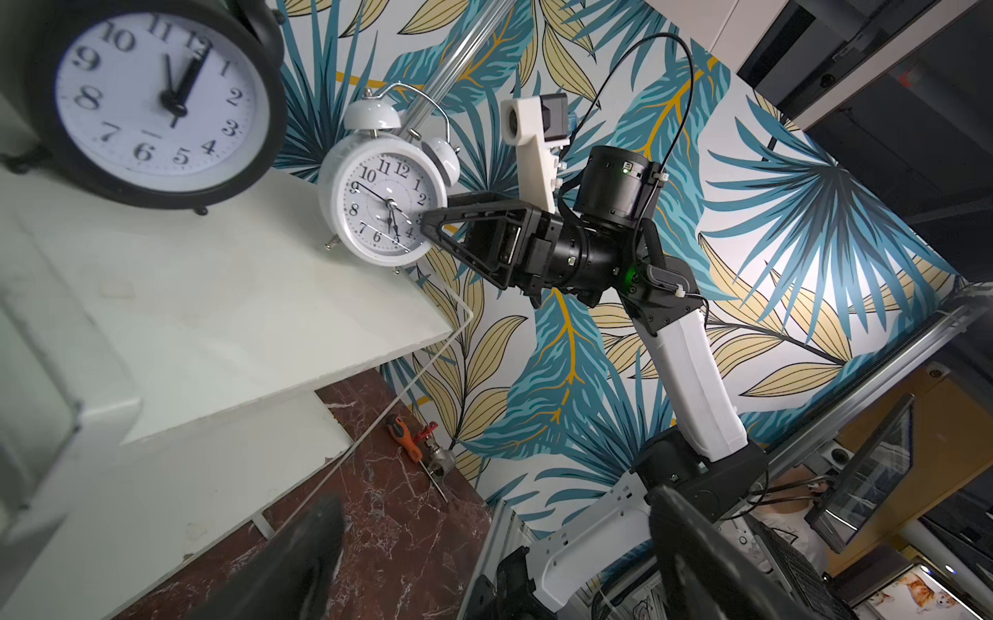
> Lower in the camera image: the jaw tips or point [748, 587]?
point [748, 587]
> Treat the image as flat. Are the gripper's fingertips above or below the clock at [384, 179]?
below
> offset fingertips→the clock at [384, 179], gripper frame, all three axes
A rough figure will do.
8 centimeters left, 5 centimeters up and 19 centimeters forward
